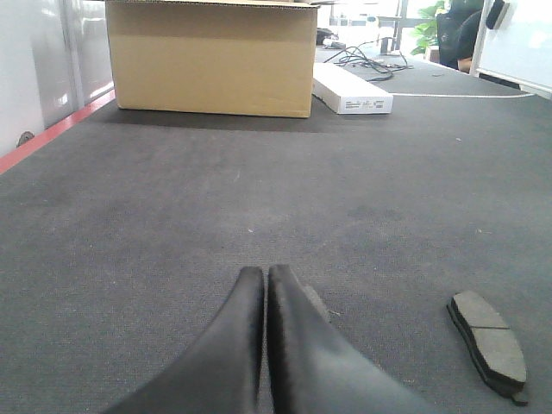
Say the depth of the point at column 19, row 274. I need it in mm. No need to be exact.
Roughly 412 mm.

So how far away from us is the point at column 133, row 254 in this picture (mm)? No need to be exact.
Somewhere near 447 mm.

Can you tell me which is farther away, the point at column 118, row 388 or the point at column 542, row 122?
The point at column 542, row 122 is further.

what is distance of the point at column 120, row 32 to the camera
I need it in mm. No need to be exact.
Maybe 924 mm.

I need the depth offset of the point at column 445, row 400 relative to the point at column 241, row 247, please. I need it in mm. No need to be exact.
Looks like -171 mm.

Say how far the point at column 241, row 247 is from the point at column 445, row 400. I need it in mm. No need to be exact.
~243 mm

